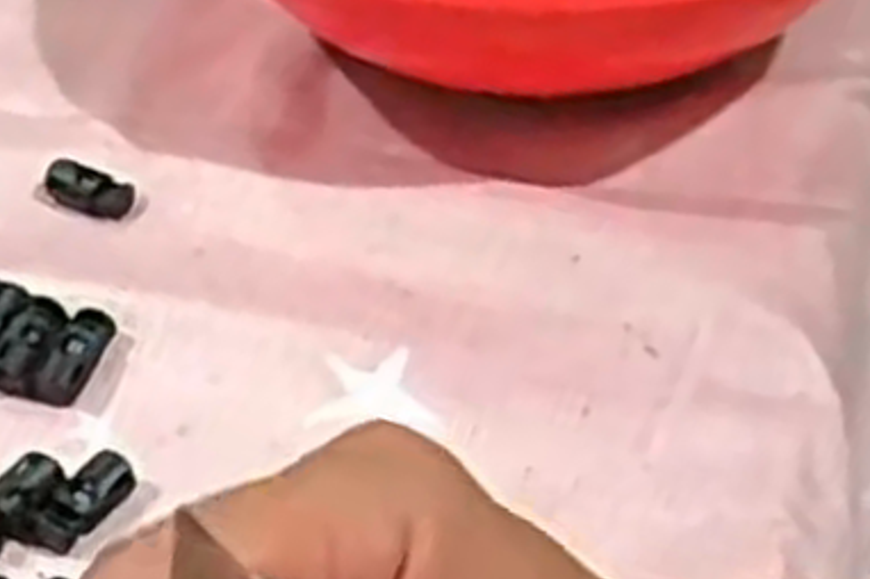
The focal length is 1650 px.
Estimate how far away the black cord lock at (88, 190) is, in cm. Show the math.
Edge pixels: (44, 174), (133, 209)
True size ≈ 2.9 cm
Apparent size = √((133 − 44)² + (209 − 174)²) = 96 px
Distance = focal length × true size ÷ apparent size = 1650 × 2.9 ÷ 96 = 49.8 cm
